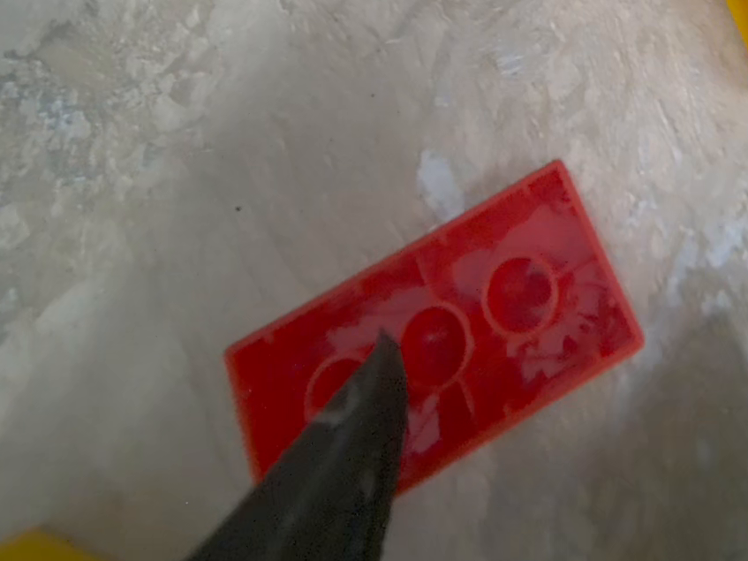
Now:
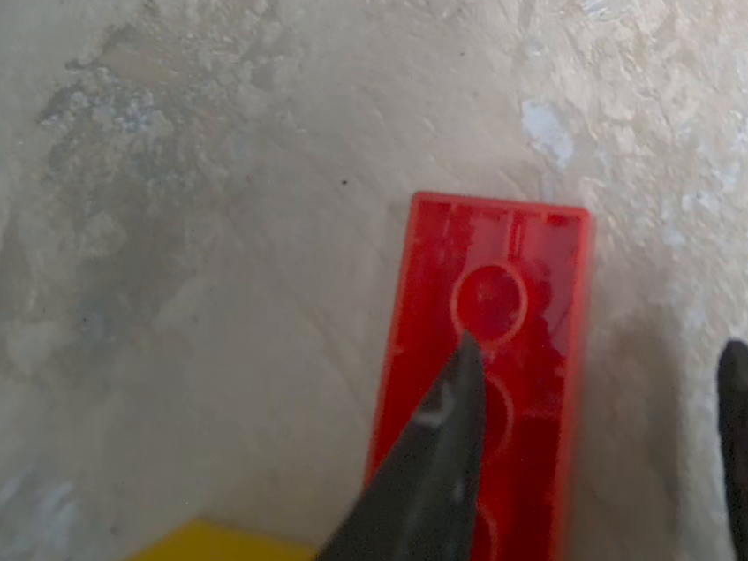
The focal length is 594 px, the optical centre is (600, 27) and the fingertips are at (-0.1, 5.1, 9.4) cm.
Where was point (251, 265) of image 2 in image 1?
[136, 279]
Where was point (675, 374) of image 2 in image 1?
[523, 461]
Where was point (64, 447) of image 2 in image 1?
out of view
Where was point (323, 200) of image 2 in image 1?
[215, 224]
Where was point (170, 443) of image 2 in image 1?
[29, 447]
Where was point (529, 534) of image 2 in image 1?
out of view
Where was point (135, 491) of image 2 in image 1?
out of view
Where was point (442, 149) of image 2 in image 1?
[337, 189]
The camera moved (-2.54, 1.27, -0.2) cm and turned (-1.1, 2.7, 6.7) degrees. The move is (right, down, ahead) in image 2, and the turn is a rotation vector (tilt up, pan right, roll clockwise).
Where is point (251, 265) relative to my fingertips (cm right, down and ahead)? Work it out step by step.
In image 1: (136, 279)
Lens distortion: small
Without the rotation = (136, 279) rotated by (1.1, -2.7, -6.7) degrees = (127, 330)
Parallax in x = 127 - 251 = -124 px
Pixels from centre = 127 - 600 = -473 px
Depth = (focal length × move right - pixels from centre × move ahead) / parallax = (594 × (-2.54) - (-473) × (-0.2)) / (-124) = (-1508.76 - 94.6) / (-124) = -1603.36 / (-124) = 12.9 cm
Right of the camera ≈ -7.6 cm
Down from the camera ≈ 4.9 cm
Offset = (right, down, depth) - fingertips = (-7.6, 4.9, 12.9) - (-0.1, 5.1, 9.4) = (-7.5, -0.2, 3.5) cm
If I closed now, would that point be between the fingertips? no
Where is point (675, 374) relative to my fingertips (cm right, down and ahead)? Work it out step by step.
In image 1: (523, 461)
Lens distortion: small
Without the rotation = (523, 461) rotated by (1.1, -2.7, -6.7) degrees = (546, 453)
Parallax in x = 546 - 675 = -129 px
Pixels from centre = 546 - 600 = -54 px
Depth = (focal length × move right - pixels from centre × move ahead) / parallax = (594 × (-2.54) - (-54) × (-0.2)) / (-129) = (-1508.76 - 10.8) / (-129) = -1519.56 / (-129) = 11.8 cm
Right of the camera ≈ 1.5 cm
Down from the camera ≈ 6.5 cm
Offset = (right, down, depth) - fingertips = (1.5, 6.5, 11.8) - (-0.1, 5.1, 9.4) = (1.6, 1.4, 2.4) cm
If I closed now, would that point be between the fingertips? no
